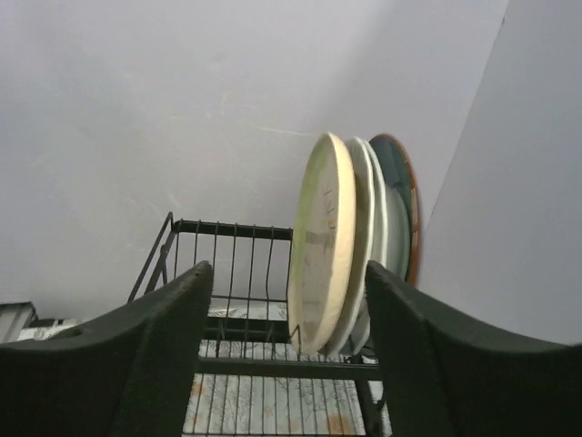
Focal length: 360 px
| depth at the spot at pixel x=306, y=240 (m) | 0.394 |
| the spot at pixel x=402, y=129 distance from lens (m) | 0.595 |
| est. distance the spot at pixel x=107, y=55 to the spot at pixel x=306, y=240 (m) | 0.344 |
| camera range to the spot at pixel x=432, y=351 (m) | 0.069 |
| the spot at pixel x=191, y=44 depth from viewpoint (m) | 0.462 |
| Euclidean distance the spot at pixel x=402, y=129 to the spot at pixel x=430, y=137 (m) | 0.061 |
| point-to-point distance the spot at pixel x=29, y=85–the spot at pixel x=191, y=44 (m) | 0.209 |
